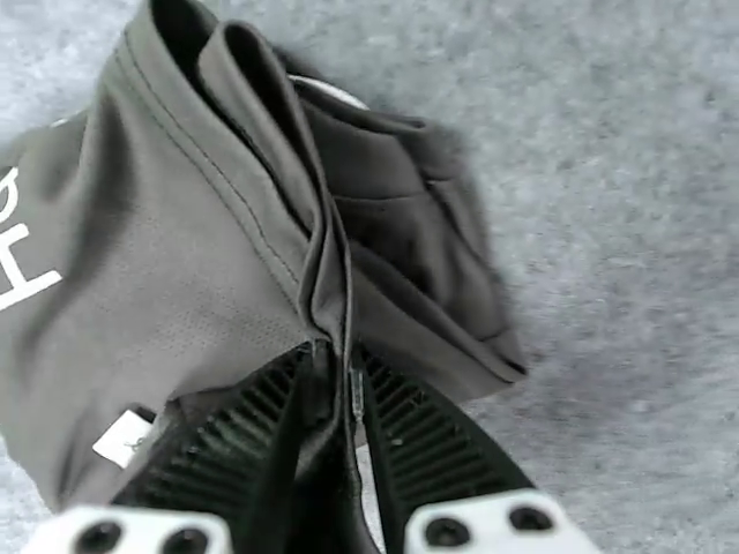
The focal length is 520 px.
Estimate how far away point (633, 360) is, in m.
0.21
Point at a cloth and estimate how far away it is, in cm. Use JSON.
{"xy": [224, 216], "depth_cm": 16.8}
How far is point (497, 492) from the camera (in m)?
0.08
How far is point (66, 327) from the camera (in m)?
0.19
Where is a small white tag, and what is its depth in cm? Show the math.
Position in the image: (119, 443)
Edges: (109, 428), (137, 448)
Size in the image = sqrt((137 - 109)^2 + (448 - 428)^2) = 34 px
Physical size ≈ 1.3 cm
Depth = focal length * physical size / size in the image = 520 * 1.3 / 34 = 19.9 cm
